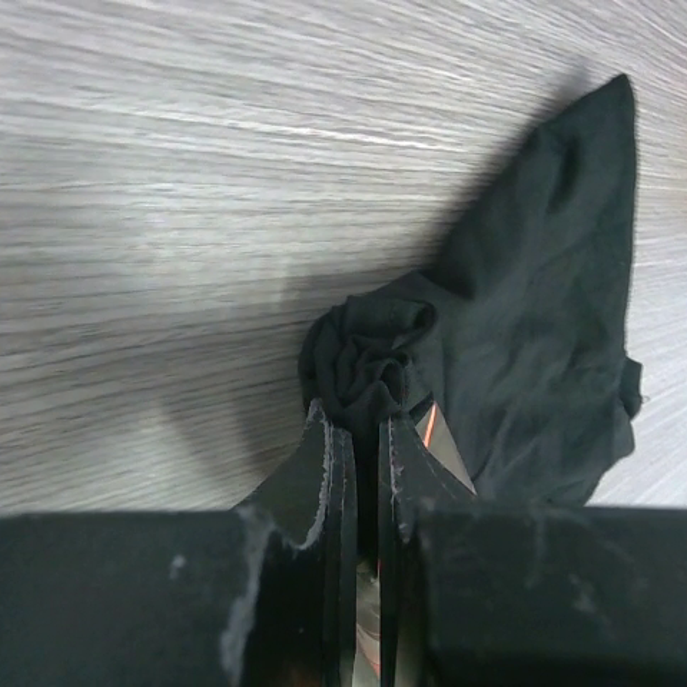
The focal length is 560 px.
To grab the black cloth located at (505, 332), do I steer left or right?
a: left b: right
b: right
